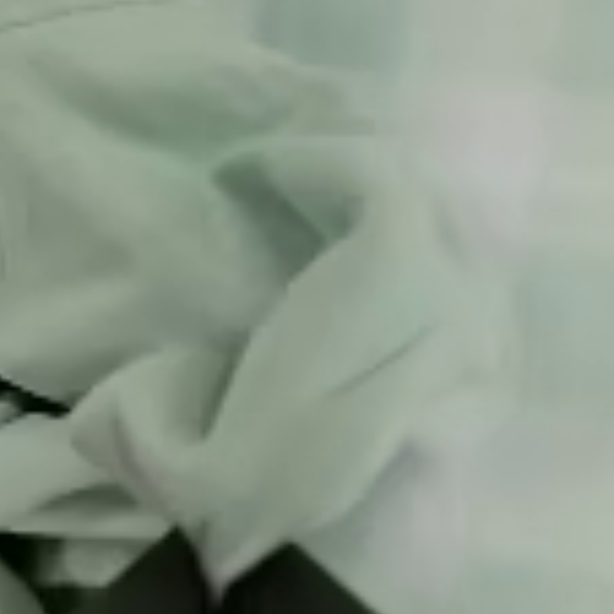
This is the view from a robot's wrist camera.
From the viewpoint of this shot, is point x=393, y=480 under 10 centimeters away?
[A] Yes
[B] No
[B] No
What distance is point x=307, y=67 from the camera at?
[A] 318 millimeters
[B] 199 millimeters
[A] 318 millimeters
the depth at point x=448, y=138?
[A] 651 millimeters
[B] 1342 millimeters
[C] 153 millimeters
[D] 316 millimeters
[D] 316 millimeters
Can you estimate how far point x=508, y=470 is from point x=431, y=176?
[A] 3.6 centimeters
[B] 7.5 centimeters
[B] 7.5 centimeters
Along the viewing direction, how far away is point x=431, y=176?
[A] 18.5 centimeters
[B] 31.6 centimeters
[B] 31.6 centimeters
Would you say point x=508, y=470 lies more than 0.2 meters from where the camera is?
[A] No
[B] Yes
[B] Yes
